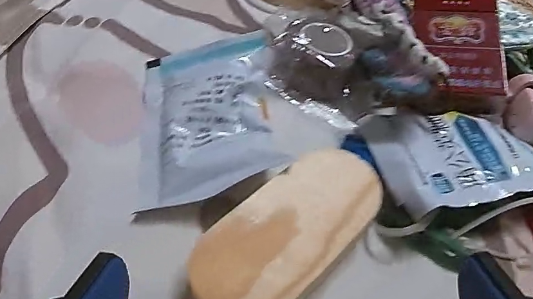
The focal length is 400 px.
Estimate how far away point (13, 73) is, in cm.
18.2
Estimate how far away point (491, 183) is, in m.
0.157
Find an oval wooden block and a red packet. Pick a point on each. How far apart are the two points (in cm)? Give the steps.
Oval wooden block: pixel (278, 243), depth ≈ 13.0 cm
Red packet: pixel (453, 17), depth ≈ 21.4 cm
Difference in the image plane ≈ 14.9 cm
Depth difference = 21.4 - 13.0 = 8.4 cm
Total distance = √(difference in the image plane² + depth difference²) = √(14.9² + 8.4²) = 17.1 cm
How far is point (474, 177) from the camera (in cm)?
16.0
